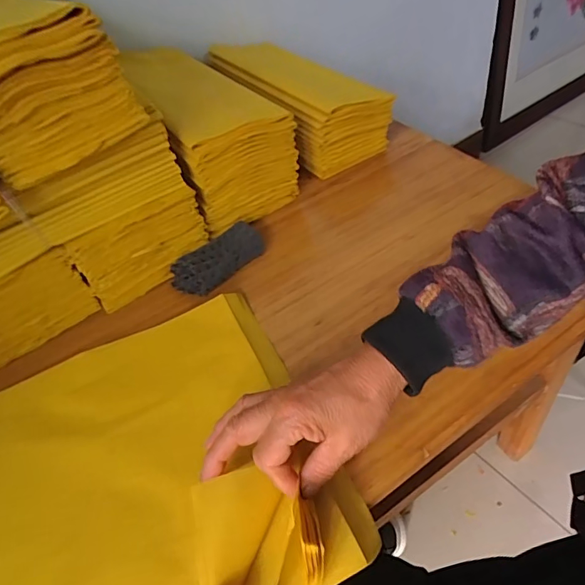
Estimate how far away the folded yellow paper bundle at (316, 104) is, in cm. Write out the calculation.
Endpoints: (206, 60), (387, 136)
Actual size ~ 31.3 cm
Size in pixels = sqrt((387 - 206)**2 + (136 - 60)**2) = 196 px
Focal length ~ 450 px
Depth = focal length * actual size / size in pixels = 450 * 31.3 / 196 = 71.9 cm
